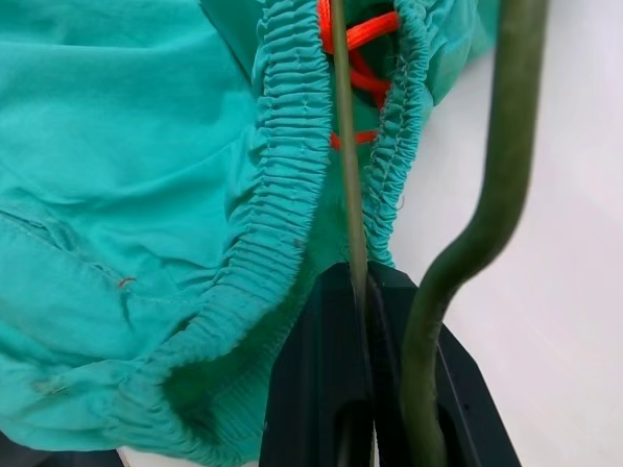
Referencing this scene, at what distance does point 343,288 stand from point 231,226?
3.4cm

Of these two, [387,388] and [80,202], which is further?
[80,202]

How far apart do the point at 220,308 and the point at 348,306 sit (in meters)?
0.029

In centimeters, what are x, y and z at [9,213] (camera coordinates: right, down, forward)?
(-8.4, -0.6, 11.5)

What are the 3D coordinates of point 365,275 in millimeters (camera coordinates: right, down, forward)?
(11, 8, 83)

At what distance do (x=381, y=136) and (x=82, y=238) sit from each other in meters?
0.088

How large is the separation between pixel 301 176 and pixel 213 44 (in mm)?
72

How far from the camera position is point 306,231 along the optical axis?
9.3 centimetres

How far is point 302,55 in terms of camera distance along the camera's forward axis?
94 millimetres

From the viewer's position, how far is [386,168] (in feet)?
0.345

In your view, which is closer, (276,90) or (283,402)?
(283,402)

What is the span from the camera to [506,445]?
0.056m

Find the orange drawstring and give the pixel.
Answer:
(365,33)

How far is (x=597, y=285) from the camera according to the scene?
21.1 centimetres

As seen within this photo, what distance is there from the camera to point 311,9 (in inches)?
3.62

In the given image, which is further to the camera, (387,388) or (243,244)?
(243,244)

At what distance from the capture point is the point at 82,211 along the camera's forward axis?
11.9 cm

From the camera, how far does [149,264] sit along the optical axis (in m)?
0.114
